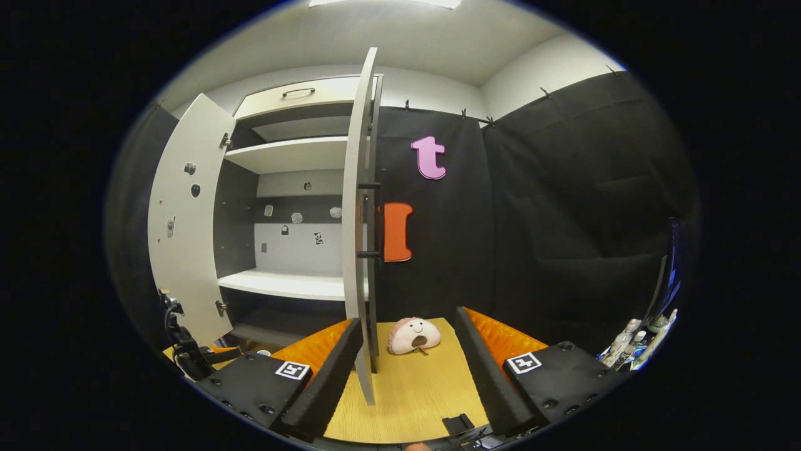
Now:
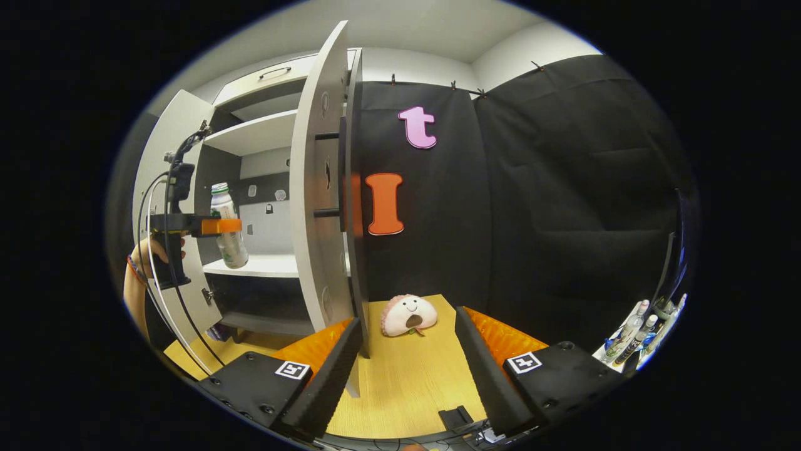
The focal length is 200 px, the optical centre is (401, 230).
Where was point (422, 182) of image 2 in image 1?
[431, 212]
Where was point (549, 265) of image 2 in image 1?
[547, 290]
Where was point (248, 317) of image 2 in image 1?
[257, 330]
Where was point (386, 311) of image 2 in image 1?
[394, 331]
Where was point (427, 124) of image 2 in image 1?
[437, 154]
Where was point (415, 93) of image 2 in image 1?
[428, 121]
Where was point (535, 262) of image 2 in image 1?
[534, 288]
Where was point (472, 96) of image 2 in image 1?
[481, 125]
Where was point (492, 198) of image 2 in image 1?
[496, 228]
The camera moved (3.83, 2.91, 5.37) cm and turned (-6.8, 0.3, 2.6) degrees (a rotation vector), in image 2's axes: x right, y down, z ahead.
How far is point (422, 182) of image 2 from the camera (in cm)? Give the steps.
In image 1: (431, 212)
Lens distortion: small
Corrected for the turn = (431, 212) rotated by (6.8, -0.3, -2.6) degrees = (429, 186)
Disparity in x = 429 - 422 = 7 px, too small to triangulate
Depth: about 93.4 cm
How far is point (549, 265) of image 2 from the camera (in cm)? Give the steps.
In image 1: (547, 290)
Lens distortion: too large to triangulate
Depth: about 68.5 cm
